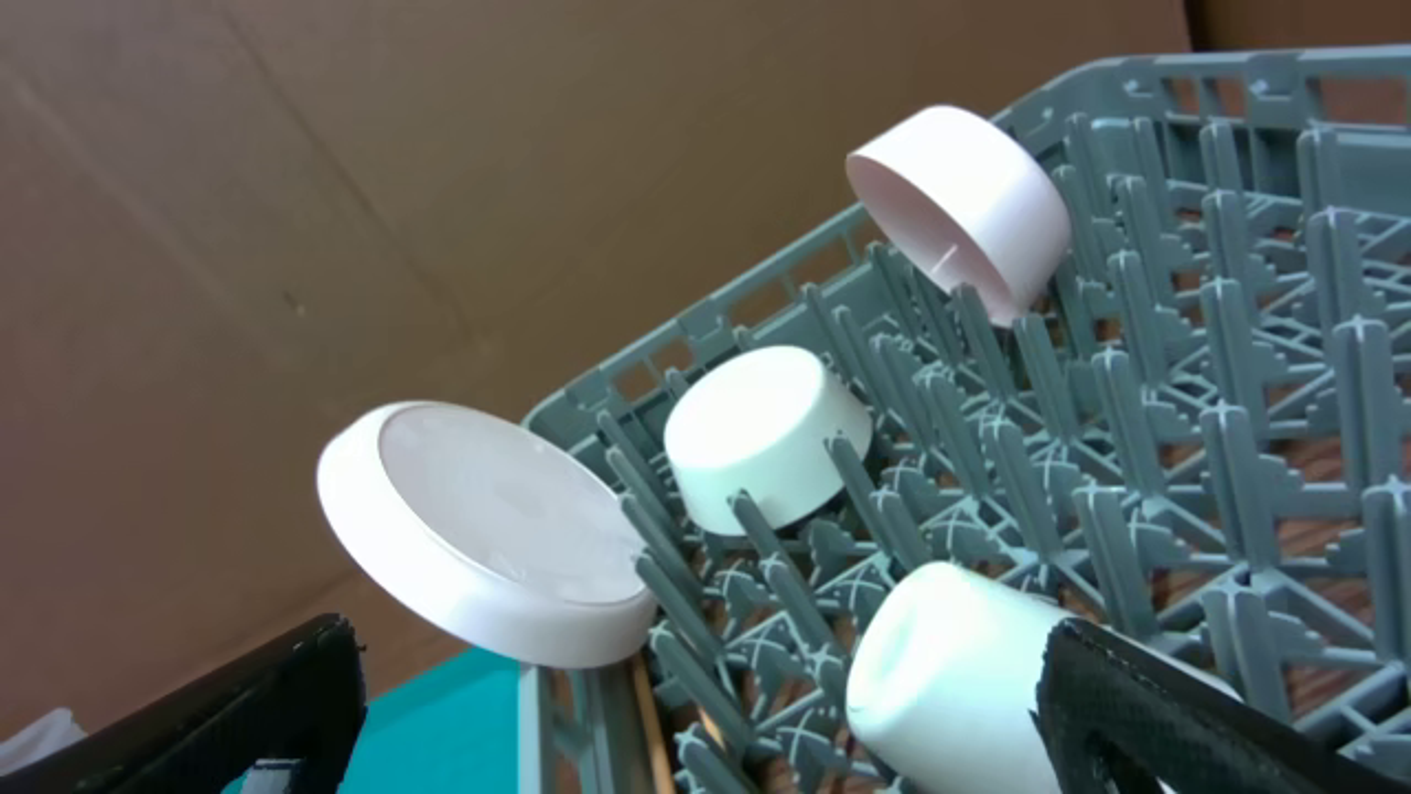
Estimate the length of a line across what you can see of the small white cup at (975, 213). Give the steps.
True span ≈ 9.9 cm
Edges: (891, 129), (1044, 282)
Span in the image = sqrt((1044 - 891)^2 + (282 - 129)^2) = 216 px
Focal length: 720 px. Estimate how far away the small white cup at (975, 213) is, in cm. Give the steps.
Depth = focal length * true span / span in the image = 720 * 9.9 / 216 = 33.0 cm
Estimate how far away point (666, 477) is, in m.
0.523
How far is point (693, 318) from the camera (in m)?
0.519
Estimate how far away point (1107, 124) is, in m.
0.500
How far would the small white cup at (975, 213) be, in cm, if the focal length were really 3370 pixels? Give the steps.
Depth = focal length * true span / span in the image = 3370 * 9.9 / 216 = 154.5 cm
